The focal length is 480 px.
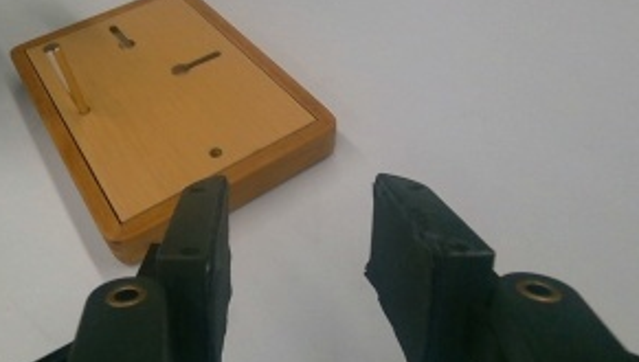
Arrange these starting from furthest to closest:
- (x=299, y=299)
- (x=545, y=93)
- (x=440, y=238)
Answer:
(x=545, y=93) > (x=299, y=299) > (x=440, y=238)

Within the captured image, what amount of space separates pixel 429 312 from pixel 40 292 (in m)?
0.182

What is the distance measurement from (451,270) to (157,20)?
268 mm

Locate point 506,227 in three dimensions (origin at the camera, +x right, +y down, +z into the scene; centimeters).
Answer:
(8.3, 2.1, 22.7)

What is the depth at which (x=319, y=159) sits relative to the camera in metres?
0.242

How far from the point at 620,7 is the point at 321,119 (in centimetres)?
23.7

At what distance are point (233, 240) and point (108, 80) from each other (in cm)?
11.8

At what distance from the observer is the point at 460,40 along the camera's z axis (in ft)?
1.029

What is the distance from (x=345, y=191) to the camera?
235 mm

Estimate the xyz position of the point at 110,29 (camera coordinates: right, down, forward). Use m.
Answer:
(-0.128, -0.093, 0.279)

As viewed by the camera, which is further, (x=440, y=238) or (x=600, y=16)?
(x=600, y=16)

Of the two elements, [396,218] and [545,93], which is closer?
[396,218]

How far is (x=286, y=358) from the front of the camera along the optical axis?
7.21 inches

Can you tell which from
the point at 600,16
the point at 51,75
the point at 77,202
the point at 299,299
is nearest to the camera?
the point at 299,299

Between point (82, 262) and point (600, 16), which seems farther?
point (600, 16)

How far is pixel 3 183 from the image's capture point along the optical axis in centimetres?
22.9

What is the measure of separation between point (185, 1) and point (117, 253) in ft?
0.599

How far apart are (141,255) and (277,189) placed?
0.072 m

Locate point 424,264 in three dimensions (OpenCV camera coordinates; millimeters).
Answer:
(16, 13, 77)

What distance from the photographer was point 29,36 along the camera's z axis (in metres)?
0.308

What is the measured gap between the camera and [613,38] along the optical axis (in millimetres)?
318

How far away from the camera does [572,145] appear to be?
26.1cm

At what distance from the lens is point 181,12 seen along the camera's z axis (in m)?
0.292
